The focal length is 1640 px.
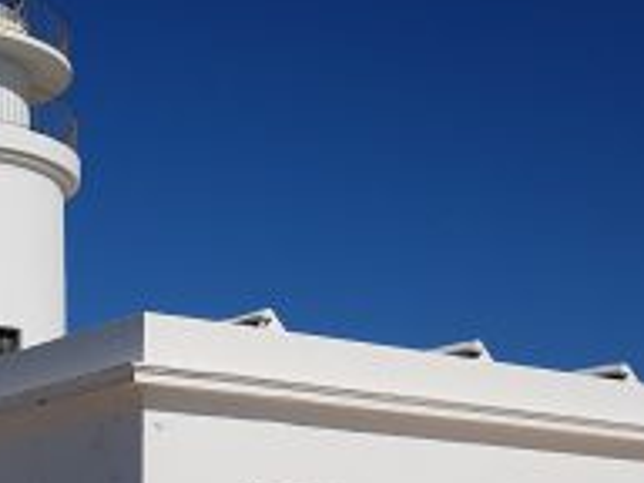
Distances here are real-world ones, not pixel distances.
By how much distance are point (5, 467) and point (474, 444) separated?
223 inches

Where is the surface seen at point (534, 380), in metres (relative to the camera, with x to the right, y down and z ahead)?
(2.69, 1.77, 21.07)

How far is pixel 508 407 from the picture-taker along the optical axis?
20440 mm

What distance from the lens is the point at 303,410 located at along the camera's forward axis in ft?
60.3

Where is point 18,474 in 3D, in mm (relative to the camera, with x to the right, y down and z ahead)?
(-3470, 2666, 18488)

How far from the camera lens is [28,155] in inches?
895

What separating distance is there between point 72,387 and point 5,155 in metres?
5.98

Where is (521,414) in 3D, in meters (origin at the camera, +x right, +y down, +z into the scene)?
(2.44, 2.12, 20.32)

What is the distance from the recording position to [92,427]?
17.7 metres

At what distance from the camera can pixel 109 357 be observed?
17749 mm

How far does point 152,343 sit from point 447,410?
406 cm

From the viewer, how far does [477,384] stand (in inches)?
805

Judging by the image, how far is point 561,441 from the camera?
21.0m

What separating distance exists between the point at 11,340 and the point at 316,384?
221 inches

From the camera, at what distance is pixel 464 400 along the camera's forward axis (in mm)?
20117

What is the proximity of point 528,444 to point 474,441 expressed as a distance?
932 millimetres

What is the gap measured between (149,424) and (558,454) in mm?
6249

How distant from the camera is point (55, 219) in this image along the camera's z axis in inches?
917
